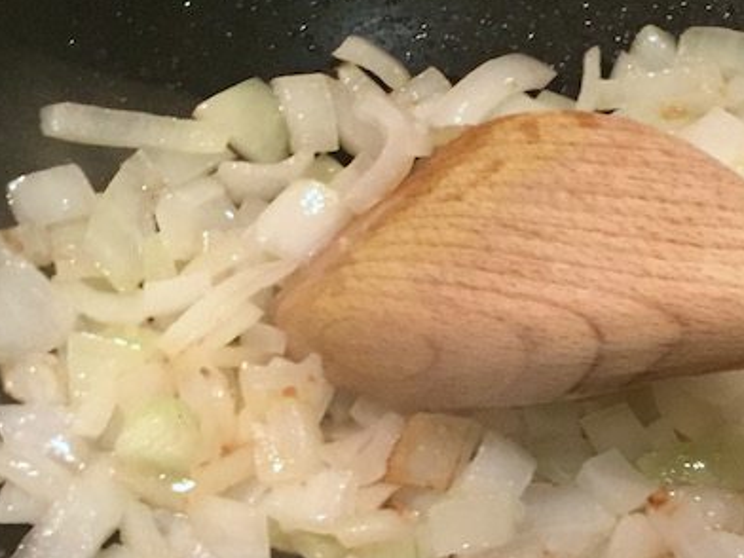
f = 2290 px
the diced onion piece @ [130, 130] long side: 3.5 centimetres
